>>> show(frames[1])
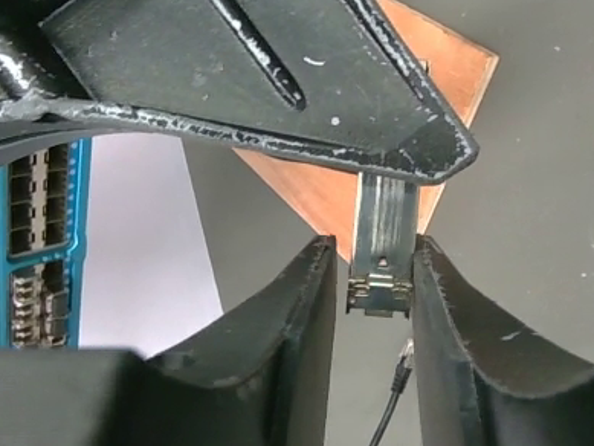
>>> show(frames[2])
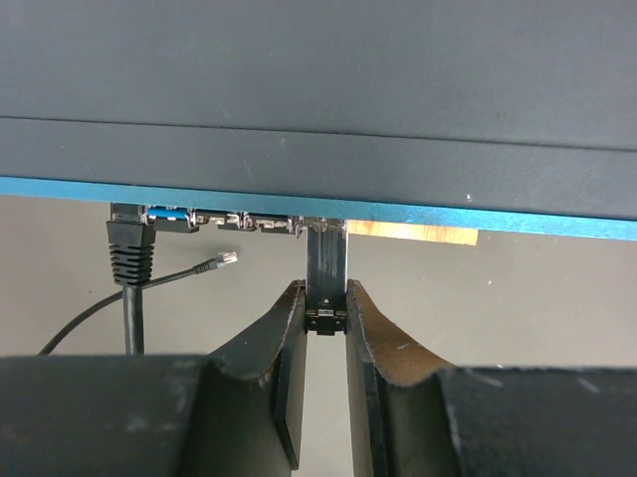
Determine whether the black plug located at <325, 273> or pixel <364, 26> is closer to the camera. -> Pixel <364, 26>.
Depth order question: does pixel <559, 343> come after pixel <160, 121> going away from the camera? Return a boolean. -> True
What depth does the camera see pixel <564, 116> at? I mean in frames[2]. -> Approx. 3.5 in.
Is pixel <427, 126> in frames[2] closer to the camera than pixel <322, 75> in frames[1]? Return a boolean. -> True
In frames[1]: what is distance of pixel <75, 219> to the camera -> Approx. 12.1 in.
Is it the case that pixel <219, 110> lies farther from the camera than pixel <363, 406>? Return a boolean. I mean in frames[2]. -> True
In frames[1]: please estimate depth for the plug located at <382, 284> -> Approx. 5.1 in.
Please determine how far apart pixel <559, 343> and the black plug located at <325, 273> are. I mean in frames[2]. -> Approx. 14.6 in.
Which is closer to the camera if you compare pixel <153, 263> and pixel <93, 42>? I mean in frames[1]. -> Pixel <93, 42>.
